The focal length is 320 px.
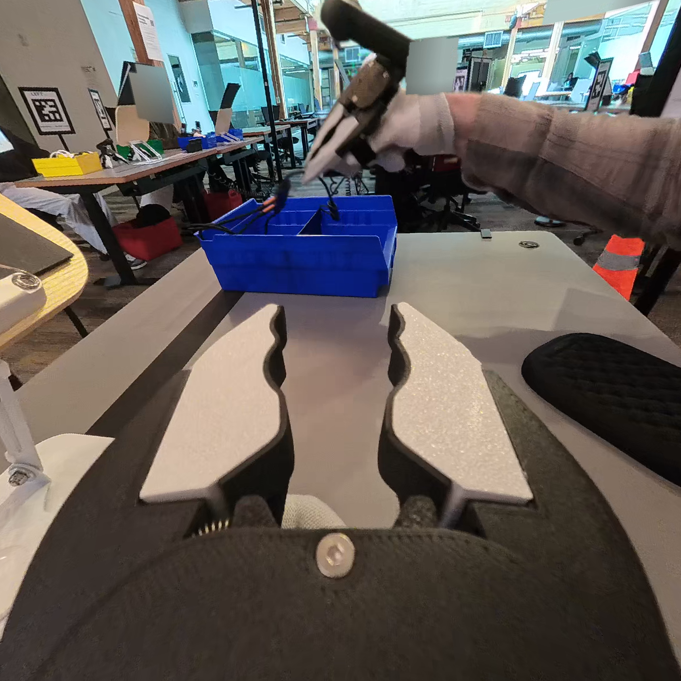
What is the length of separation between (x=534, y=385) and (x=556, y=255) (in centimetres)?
36.8

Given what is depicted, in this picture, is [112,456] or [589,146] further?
[589,146]

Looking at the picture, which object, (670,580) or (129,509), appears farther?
(670,580)

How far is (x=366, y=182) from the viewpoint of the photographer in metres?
4.000

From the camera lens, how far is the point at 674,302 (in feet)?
5.721

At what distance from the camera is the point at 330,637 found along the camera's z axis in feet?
0.138

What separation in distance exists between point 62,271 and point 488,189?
0.455 metres

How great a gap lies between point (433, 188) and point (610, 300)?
220.2cm

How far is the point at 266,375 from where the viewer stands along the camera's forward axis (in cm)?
8.9

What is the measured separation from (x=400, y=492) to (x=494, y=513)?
22mm

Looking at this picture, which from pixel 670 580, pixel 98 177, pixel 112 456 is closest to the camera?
pixel 112 456

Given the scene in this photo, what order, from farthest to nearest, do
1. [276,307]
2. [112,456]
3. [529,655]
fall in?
[276,307], [112,456], [529,655]

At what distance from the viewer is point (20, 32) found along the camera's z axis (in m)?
4.711

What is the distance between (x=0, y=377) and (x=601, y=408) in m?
0.454

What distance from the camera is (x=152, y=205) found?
2.552m

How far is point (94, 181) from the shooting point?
5.826 feet

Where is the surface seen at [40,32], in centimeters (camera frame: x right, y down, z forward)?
(-457.5, -471.1, 470.2)

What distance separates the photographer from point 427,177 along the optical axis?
7.438 ft

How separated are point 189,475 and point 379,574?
0.040 m

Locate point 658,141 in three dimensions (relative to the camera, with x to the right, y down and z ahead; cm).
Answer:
(32.8, -20.7, 32.8)

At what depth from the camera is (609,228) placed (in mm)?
392

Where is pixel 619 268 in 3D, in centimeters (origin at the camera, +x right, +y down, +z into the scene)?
(101.9, -26.6, 117.4)

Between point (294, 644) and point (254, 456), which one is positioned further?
point (254, 456)
